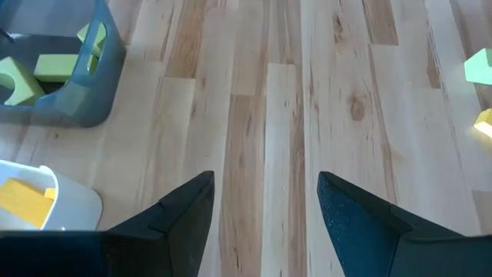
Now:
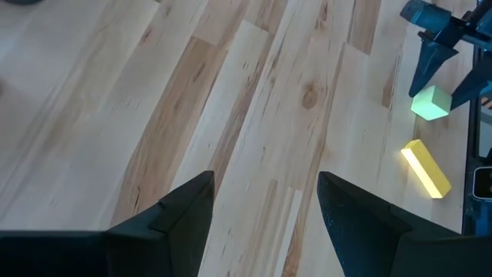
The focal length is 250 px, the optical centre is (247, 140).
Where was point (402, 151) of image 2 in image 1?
[475, 126]
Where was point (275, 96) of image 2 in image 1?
[324, 120]
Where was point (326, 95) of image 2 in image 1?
[371, 100]
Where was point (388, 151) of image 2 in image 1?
[460, 131]
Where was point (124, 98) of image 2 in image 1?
[195, 172]
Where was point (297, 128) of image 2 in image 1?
[357, 142]
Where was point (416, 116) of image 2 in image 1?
[475, 85]
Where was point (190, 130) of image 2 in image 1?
[260, 180]
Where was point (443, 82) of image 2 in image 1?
[490, 38]
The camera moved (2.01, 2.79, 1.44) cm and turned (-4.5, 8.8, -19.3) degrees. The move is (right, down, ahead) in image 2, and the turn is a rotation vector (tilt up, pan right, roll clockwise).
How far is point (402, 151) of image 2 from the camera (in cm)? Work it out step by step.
Same point in image 1: (475, 126)
Lens distortion: small
With the camera's turn undone = (475, 126) rotated by (4.5, -8.8, 19.3) degrees = (409, 171)
Disparity in y = 171 - 151 = 20 px
Pixels from centre = 171 - 140 = 31 px
Depth = (focal length * move down - pixels from centre * move ahead) / disparity = (250 * 2.79 - 31 * 1.44) / 20 = (697.5 - 44.64) / 20 = 652.86 / 20 = 32.6 cm
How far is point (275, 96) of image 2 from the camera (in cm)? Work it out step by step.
Same point in image 1: (324, 120)
Lens distortion: small
With the camera's turn undone = (324, 120) rotated by (4.5, -8.8, 19.3) degrees = (290, 121)
Disparity in y = 121 - 96 = 25 px
Pixels from centre = 121 - 140 = -19 px
Depth = (focal length * move down - pixels from centre * move ahead) / disparity = (250 * 2.79 - (-19) * 1.44) / 25 = (697.5 - (-27.36)) / 25 = 724.86 / 25 = 29.0 cm
